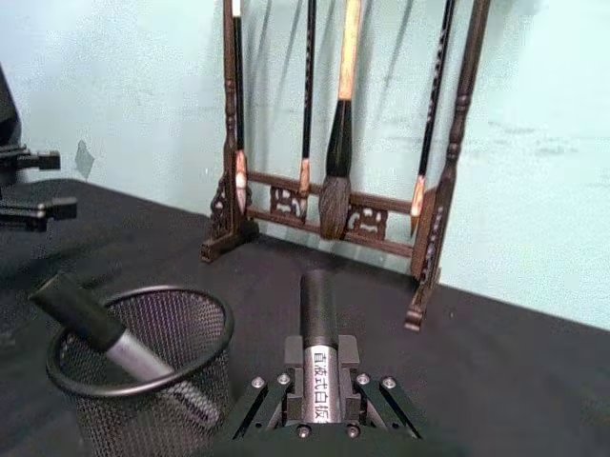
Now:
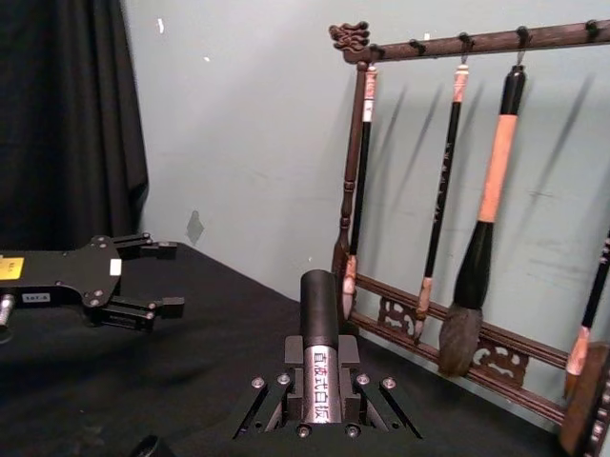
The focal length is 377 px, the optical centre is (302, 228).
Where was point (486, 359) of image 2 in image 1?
[357, 222]
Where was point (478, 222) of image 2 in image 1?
[339, 100]
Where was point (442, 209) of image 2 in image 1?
[311, 94]
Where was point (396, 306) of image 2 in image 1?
[283, 192]
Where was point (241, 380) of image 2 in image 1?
[150, 278]
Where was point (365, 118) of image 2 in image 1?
[234, 13]
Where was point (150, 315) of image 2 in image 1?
[40, 214]
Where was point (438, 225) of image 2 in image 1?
[309, 109]
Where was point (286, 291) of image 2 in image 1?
[189, 207]
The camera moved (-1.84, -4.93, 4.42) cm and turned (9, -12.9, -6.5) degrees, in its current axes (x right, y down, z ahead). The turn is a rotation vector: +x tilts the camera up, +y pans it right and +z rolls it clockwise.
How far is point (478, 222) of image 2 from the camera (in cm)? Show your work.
In image 1: (339, 100)
Lens distortion: small
Corrected for the turn = (339, 100) rotated by (-9, 12.9, 6.5) degrees = (436, 168)
Shift in y = 168 − 222 = -54 px
Pixels from centre = 168 − 228 = -60 px
Depth = (focal length × move down − pixels from centre × move ahead) ÷ shift = (377 × (-4.93) − (-60) × 4.42) ÷ (-54) = (-1858.61 − (-265.2)) ÷ (-54) = -1593.41 ÷ (-54) = 29.5 cm
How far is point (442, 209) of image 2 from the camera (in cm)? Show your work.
In image 1: (311, 94)
Lens distortion: small
Corrected for the turn = (311, 94) rotated by (-9, 12.9, 6.5) degrees = (408, 161)
Shift in y = 161 − 209 = -48 px
Pixels from centre = 161 − 228 = -67 px
Depth = (focal length × move down − pixels from centre × move ahead) ÷ shift = (377 × (-4.93) − (-67) × 4.42) ÷ (-48) = (-1858.61 − (-296.14)) ÷ (-48) = -1562.47 ÷ (-48) = 32.6 cm
